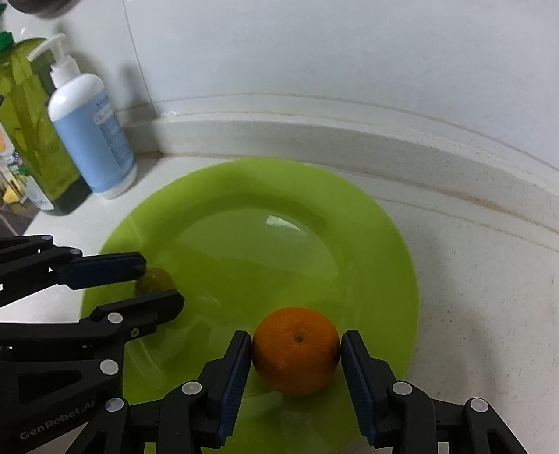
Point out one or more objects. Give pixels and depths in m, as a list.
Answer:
- fruit (155, 279): 0.150 m
- orange (295, 356): 0.097 m

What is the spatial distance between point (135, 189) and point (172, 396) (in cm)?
24.3

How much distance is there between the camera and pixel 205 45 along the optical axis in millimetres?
193

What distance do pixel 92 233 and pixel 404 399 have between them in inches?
11.01

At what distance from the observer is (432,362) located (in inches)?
4.91

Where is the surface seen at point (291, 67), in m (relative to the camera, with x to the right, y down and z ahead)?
(0.007, -0.132, 0.195)

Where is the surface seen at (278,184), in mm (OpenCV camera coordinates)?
(-1, -33, 208)

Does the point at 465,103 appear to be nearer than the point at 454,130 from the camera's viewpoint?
Yes

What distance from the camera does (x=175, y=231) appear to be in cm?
19.7

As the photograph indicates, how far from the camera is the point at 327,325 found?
0.11 m

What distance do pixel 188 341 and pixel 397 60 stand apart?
0.24 m

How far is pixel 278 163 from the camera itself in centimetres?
21.7

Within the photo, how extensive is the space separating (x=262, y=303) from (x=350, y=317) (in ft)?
0.17

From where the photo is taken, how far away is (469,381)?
0.366 feet

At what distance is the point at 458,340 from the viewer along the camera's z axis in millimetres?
130

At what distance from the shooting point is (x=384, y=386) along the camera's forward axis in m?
0.07

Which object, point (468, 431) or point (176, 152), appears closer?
point (468, 431)

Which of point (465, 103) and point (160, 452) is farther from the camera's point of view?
point (465, 103)
